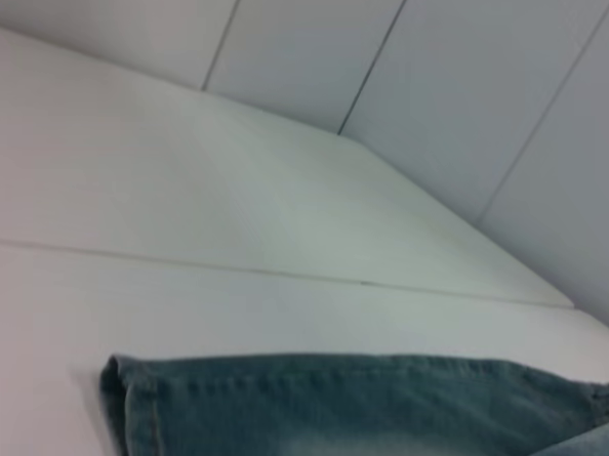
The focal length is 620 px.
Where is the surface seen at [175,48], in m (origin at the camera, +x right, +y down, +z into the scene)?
(-0.213, -0.297, 1.038)

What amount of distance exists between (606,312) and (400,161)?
1.609ft

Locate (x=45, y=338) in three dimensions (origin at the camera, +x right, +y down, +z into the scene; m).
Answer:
(-0.142, 0.061, 0.342)

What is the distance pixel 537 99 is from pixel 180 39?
624 mm

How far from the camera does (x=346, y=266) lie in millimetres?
656

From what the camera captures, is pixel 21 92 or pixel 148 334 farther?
pixel 21 92

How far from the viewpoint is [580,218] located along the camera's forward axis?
1.04m

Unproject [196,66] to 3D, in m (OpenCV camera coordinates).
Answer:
(-0.186, -0.279, 1.078)

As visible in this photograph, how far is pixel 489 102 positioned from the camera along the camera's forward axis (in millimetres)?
1180

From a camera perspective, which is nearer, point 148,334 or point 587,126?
point 148,334

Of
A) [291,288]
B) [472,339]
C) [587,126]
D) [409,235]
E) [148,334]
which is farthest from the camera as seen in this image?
[587,126]

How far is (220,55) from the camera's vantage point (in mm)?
1099

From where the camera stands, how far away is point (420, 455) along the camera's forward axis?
406 millimetres

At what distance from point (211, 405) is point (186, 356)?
4.5 cm

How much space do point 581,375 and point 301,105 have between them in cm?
77.7

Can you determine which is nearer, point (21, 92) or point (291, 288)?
point (291, 288)

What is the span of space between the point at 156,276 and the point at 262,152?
0.49 m

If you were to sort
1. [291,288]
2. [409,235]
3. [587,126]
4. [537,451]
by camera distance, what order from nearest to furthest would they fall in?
[537,451] → [291,288] → [409,235] → [587,126]

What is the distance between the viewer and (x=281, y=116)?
4.089 feet

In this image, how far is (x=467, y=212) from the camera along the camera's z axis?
1183 millimetres

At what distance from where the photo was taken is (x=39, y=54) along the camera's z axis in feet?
2.76

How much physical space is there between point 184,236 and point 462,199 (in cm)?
76.8

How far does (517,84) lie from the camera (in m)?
1.15
